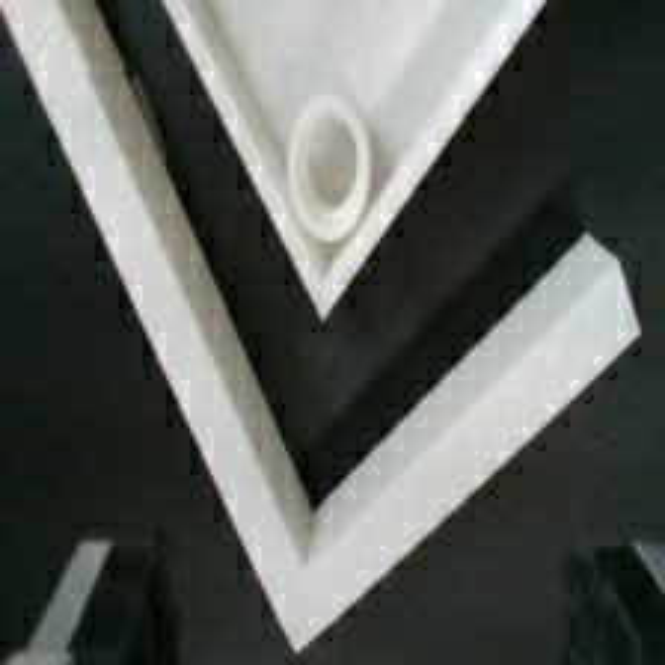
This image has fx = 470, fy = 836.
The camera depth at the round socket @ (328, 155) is 0.210 m.
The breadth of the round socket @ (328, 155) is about 0.032 m.
